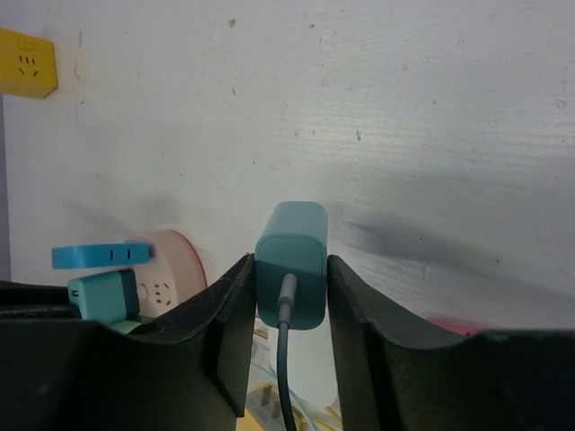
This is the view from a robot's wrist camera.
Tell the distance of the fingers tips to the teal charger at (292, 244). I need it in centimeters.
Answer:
2.1 centimeters away.
